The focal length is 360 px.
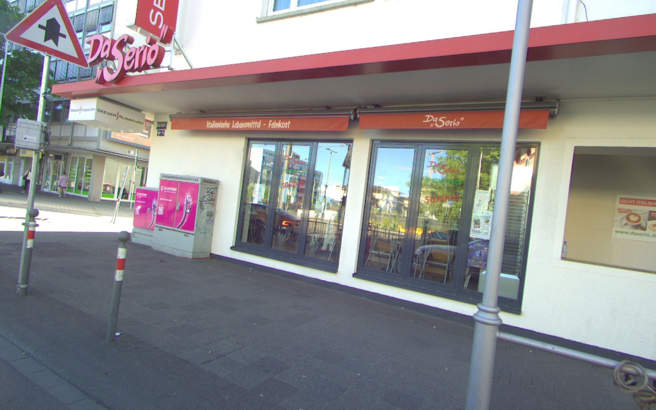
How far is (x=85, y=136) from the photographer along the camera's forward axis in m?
25.8

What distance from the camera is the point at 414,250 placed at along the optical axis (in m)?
5.95

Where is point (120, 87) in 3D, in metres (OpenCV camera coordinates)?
(-4.28, -2.34, 7.64)

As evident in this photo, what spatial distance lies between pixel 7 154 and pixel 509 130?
42.1 m

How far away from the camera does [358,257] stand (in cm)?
642

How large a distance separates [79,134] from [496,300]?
97.9 feet

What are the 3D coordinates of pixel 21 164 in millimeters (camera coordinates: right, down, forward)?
(-26233, -3328, 31747)

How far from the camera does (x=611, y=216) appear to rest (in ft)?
20.4

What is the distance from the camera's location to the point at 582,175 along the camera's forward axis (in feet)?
21.2

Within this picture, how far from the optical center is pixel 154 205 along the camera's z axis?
29.0ft

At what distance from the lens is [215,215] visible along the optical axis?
8265 millimetres

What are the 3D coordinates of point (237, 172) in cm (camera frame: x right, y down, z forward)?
(-199, -69, 804)

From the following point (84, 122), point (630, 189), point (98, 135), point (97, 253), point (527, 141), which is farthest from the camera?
point (98, 135)

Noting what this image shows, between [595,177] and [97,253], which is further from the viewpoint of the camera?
[97,253]

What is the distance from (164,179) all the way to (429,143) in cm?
599

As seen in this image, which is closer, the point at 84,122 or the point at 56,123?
the point at 84,122

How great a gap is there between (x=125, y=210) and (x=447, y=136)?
2201 centimetres

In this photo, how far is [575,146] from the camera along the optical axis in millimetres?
4873

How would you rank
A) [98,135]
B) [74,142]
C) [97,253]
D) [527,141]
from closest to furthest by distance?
[527,141]
[97,253]
[98,135]
[74,142]

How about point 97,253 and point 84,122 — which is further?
point 84,122

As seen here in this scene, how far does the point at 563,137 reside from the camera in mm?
4864

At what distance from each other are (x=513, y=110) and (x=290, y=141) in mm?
5746

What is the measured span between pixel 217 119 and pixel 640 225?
323 inches
